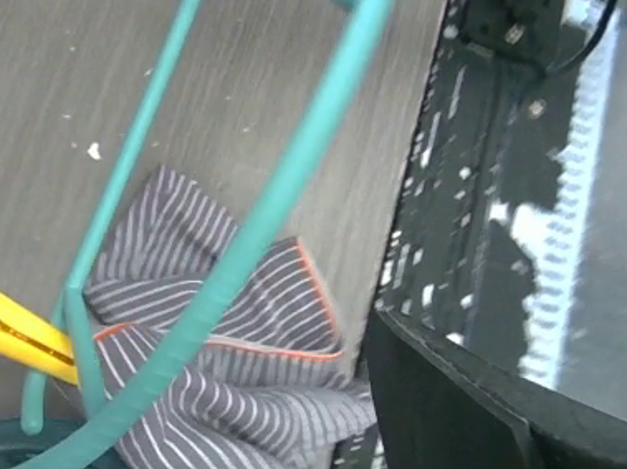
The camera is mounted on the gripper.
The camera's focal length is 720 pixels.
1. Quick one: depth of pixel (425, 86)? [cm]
50.8 centimetres
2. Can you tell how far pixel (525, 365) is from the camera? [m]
0.483 metres
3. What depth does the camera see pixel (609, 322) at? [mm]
511 millimetres
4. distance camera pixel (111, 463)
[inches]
12.2 inches
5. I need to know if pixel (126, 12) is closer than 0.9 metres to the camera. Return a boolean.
true
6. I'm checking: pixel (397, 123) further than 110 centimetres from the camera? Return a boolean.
false
